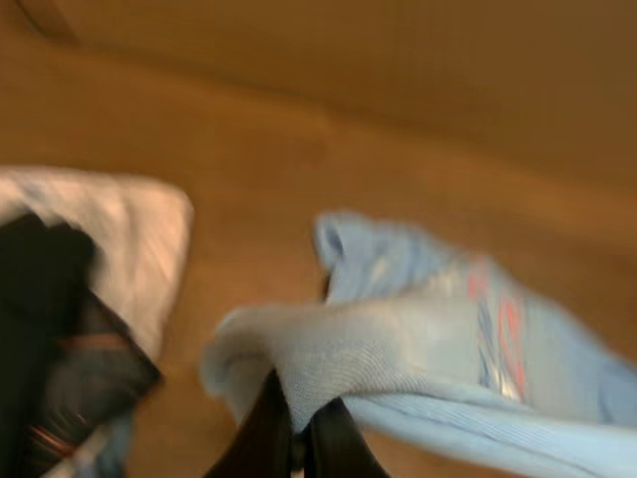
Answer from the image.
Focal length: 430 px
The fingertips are 0.369 meters off the table.
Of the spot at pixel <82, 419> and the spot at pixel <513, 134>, the spot at pixel <82, 419> is higher.
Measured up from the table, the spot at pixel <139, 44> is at 0.027 meters.
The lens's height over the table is 0.469 meters.
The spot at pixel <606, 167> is 0.031 meters above the table.
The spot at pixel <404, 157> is 0.000 meters above the table.
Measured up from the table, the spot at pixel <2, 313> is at 0.156 meters.
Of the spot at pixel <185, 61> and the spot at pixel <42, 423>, the spot at pixel <185, 61> is lower.
